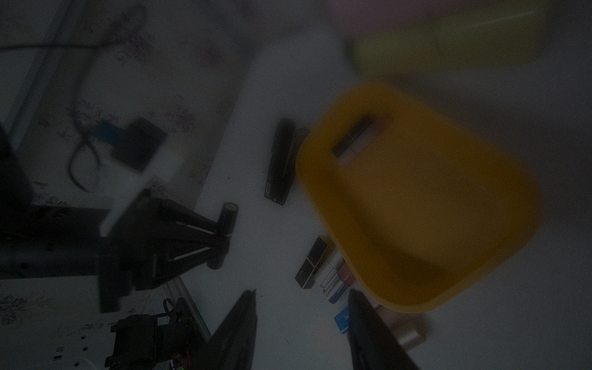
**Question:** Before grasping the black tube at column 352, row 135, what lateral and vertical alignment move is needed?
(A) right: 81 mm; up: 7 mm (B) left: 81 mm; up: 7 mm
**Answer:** A

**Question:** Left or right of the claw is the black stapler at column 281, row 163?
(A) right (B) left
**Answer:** B

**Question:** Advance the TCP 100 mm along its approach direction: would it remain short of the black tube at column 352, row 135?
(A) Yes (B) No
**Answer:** A

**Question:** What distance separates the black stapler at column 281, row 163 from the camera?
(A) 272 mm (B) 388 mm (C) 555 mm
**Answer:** B

